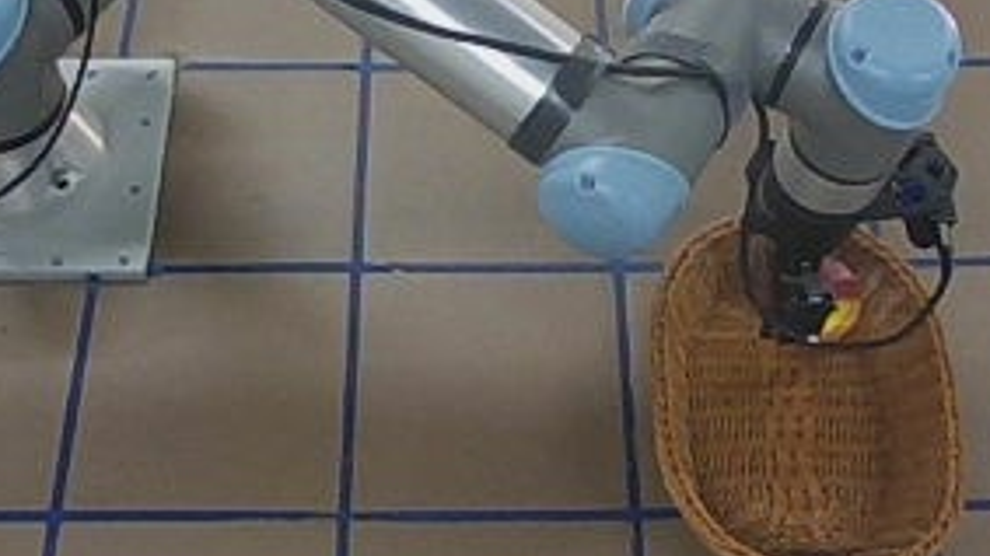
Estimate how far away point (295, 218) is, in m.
1.207
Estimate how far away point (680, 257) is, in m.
1.095
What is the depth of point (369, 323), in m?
1.149
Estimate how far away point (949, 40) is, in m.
0.732
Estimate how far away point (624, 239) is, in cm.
72.2
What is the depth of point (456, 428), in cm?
109.7
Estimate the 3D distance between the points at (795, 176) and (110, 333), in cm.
62.2
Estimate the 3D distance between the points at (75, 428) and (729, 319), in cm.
57.2
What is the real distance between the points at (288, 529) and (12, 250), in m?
0.379
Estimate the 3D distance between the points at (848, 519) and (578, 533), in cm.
21.6
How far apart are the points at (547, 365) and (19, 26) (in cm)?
51.9
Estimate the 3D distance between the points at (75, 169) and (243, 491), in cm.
35.2
